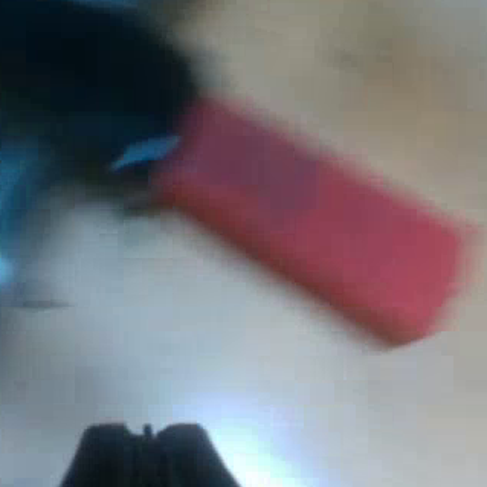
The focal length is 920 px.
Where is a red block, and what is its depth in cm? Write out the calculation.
Position in the image: (359, 243)
Edges: (179, 147), (451, 297)
Size in the image = sqrt((451 - 179)^2 + (297 - 147)^2) = 311 px
Actual size: about 5.0 cm
Distance from the camera = focal length * actual size / size in the image = 920 * 5.0 / 311 = 14.8 cm
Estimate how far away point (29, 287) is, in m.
0.327
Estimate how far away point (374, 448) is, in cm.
33.2
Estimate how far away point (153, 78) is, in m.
0.157
